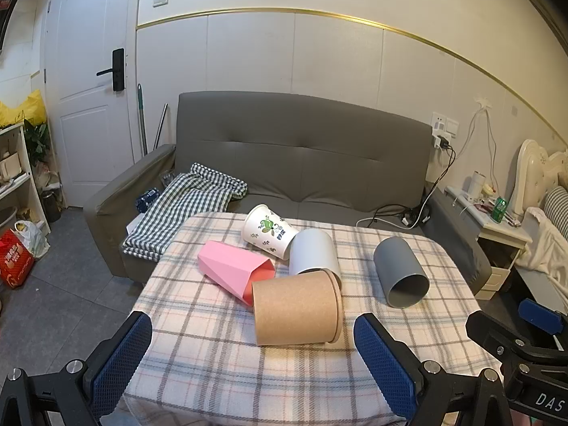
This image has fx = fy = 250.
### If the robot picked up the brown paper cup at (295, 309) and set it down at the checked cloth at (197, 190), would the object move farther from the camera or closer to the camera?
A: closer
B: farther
B

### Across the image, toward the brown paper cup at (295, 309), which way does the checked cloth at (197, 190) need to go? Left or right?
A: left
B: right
B

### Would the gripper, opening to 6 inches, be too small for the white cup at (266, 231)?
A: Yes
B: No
B

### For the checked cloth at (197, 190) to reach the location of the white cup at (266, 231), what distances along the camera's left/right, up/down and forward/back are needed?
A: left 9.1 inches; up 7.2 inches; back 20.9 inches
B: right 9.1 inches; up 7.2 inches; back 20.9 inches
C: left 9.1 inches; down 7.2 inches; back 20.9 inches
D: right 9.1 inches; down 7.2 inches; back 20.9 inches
D

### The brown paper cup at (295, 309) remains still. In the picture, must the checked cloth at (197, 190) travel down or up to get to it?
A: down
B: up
A

